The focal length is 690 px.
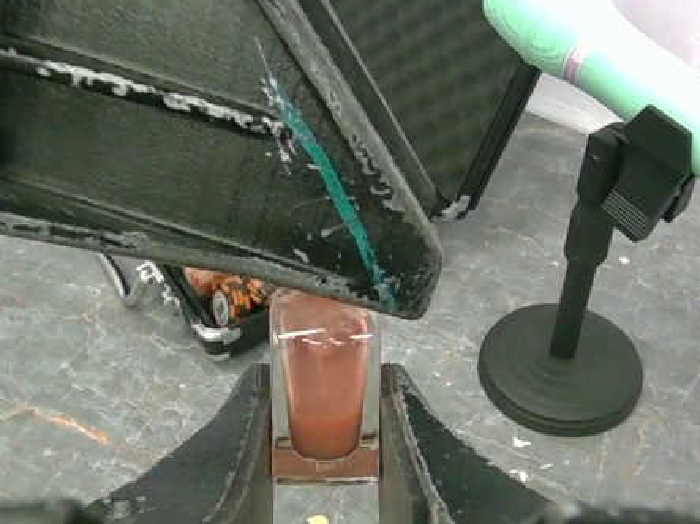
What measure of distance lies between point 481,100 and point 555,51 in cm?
21.0

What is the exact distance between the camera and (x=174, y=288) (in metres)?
0.516

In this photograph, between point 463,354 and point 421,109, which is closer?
point 463,354

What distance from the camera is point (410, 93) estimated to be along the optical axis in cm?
60.2

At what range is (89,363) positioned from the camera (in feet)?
1.691

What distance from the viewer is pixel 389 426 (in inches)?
4.26

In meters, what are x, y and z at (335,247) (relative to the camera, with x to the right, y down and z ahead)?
(-0.002, -0.002, 0.108)

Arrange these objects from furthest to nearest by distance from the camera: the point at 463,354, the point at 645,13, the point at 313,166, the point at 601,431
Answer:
the point at 645,13, the point at 463,354, the point at 601,431, the point at 313,166

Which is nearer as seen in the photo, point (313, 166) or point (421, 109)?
point (313, 166)

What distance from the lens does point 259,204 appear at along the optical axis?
0.106 m

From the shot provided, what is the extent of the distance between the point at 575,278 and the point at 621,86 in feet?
0.435

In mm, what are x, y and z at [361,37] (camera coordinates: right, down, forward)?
(10, -210, 651)

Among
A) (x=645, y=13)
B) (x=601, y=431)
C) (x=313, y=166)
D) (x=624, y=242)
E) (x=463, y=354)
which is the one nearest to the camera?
(x=313, y=166)

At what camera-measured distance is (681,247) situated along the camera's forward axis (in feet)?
1.861

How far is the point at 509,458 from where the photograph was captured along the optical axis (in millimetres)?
430

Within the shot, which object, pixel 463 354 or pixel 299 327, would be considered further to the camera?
pixel 463 354

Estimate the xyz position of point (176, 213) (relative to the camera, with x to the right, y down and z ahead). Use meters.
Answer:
(-0.027, -0.007, 0.106)

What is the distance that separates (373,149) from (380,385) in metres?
0.046

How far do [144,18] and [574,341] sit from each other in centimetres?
40.5

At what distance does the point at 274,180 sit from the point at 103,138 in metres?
0.026

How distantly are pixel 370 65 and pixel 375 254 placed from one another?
0.561 meters

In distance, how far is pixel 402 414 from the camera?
0.111 meters

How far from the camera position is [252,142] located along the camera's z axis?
0.338ft
